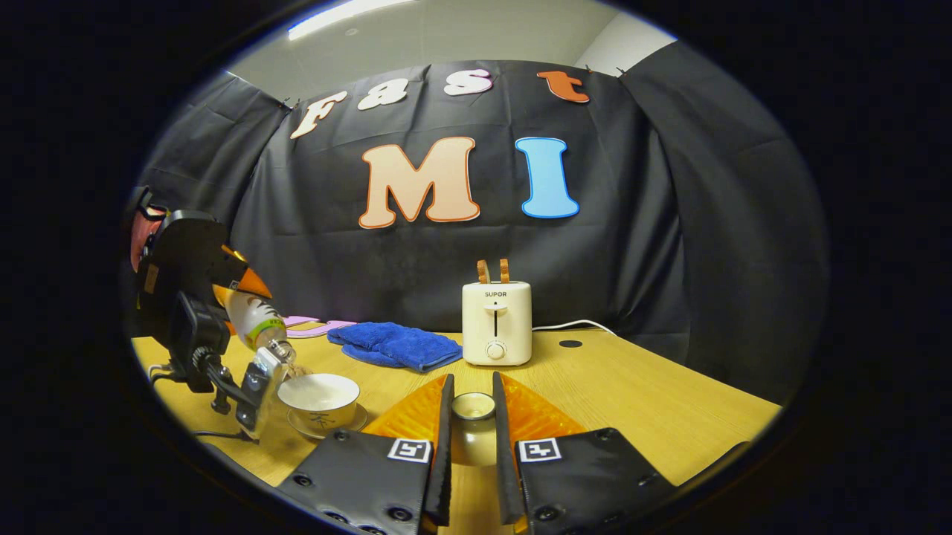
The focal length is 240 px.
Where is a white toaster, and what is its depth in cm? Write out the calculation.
Position in the image: (497, 302)
Edge pixels: (462, 323), (531, 323)
Apparent span = 531 - 462 = 69 px
Actual span: about 13.4 cm
Depth = focal length * actual span / apparent span = 240 * 13.4 / 69 = 46.6 cm
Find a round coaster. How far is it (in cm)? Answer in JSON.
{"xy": [355, 426], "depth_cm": 18.3}
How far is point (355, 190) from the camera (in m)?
0.722
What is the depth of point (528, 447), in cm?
6.1
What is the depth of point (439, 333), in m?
0.747
